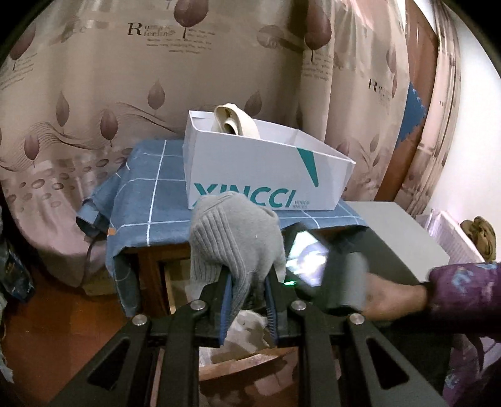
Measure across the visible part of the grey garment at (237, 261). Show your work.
Actual size ≈ 7.3 cm
Edges: (235, 192), (239, 310)
Size in the image = √((239 - 235)² + (310 - 192)²) = 118 px
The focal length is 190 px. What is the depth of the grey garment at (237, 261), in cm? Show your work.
Depth = focal length × actual size / size in the image = 190 × 7.3 / 118 = 11.8 cm
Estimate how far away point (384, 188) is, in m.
1.288
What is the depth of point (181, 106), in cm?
47.1
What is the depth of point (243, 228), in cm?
11.1
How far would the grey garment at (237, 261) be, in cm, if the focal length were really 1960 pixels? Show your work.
Depth = focal length × actual size / size in the image = 1960 × 7.3 / 118 = 121.3 cm
